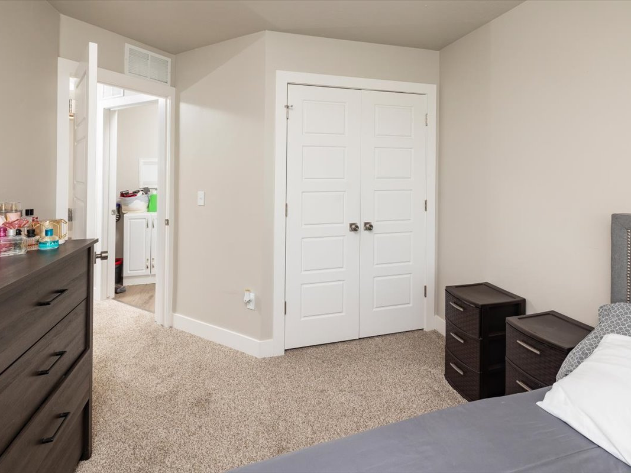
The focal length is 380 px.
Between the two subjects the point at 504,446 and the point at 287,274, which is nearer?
the point at 504,446

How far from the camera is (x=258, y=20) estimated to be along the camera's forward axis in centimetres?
274

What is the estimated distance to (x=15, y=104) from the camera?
2.28 meters

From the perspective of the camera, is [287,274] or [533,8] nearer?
[533,8]

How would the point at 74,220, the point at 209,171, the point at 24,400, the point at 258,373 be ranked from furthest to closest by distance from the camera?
the point at 209,171, the point at 258,373, the point at 74,220, the point at 24,400

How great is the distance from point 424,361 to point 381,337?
535 mm

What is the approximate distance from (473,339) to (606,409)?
3.97ft

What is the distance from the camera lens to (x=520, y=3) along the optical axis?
242 cm

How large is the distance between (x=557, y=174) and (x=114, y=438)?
112 inches

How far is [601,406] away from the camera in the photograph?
1.09 metres

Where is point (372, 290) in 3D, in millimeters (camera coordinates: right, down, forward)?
(504, 467, 3292)

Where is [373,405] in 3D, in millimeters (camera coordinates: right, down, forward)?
(352, 1024, 2280)

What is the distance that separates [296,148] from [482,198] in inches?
58.6

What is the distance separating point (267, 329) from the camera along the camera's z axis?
3.03m

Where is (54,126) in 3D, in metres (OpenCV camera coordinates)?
(-1.79, -0.76, 2.68)

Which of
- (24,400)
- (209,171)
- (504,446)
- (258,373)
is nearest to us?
(504,446)

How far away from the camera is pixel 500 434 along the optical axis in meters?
1.11

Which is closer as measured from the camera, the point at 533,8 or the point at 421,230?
the point at 533,8

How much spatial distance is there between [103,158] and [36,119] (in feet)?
6.27

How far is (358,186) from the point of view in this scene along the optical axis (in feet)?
10.4

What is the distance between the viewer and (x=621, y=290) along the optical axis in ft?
5.57

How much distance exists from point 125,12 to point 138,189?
2976 millimetres

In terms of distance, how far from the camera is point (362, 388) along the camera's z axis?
2.49 m
